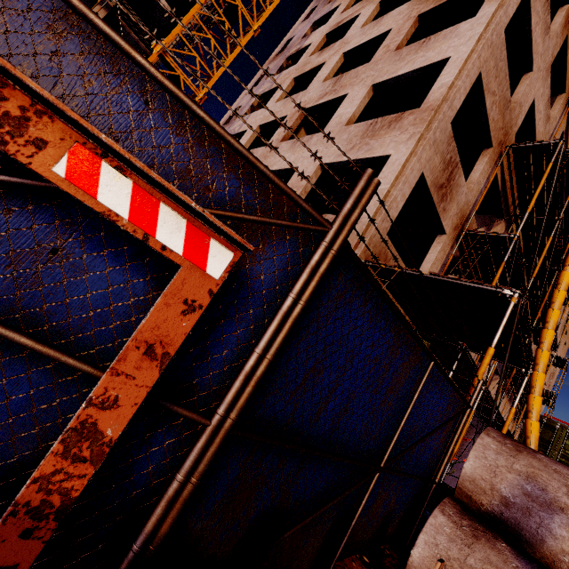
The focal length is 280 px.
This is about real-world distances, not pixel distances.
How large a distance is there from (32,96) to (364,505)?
11.0 feet

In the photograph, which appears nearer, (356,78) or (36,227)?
(36,227)

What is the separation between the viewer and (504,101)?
10.2 metres

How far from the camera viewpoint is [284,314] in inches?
55.4

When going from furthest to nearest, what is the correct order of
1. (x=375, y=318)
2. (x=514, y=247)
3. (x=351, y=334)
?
1. (x=514, y=247)
2. (x=375, y=318)
3. (x=351, y=334)

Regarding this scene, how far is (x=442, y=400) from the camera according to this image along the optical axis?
339 centimetres

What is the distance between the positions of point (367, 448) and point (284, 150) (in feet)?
41.5

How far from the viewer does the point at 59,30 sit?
3.50 feet

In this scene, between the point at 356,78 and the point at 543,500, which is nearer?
the point at 543,500

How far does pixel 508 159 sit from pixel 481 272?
4.42 metres

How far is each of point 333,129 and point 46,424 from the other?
12066 millimetres

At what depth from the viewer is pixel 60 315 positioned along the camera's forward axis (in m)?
1.14

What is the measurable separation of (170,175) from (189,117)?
281 mm

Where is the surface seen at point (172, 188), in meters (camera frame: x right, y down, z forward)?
(-0.34, -0.29, 0.85)

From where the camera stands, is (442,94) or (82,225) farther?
(442,94)

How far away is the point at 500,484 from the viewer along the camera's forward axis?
3.38 meters

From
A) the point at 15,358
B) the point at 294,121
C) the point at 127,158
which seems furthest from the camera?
the point at 294,121

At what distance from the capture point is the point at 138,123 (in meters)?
1.21

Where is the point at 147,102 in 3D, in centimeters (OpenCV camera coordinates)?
(-59, -78, 122)

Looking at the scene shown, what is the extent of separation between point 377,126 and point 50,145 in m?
10.3

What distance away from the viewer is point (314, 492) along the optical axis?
2.09 meters

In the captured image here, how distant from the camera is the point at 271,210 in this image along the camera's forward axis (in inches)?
56.4

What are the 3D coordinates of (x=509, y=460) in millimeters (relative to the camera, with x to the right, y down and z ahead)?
(2773, 2160, 3500)
